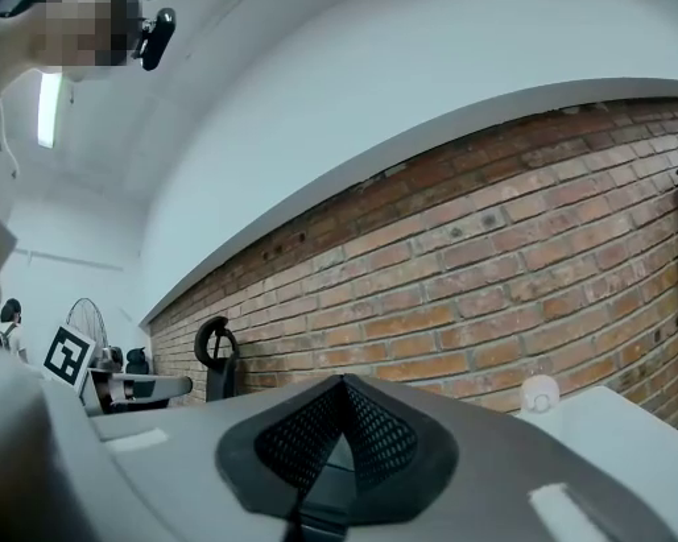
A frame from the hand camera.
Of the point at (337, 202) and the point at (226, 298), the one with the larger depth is the point at (226, 298).
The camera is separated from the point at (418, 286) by 45.8 centimetres.
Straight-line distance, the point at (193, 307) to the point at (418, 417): 140.7 centimetres.
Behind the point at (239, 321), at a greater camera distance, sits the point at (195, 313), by 25.6 centimetres.
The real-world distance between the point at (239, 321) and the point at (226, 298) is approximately 15.8 centimetres.
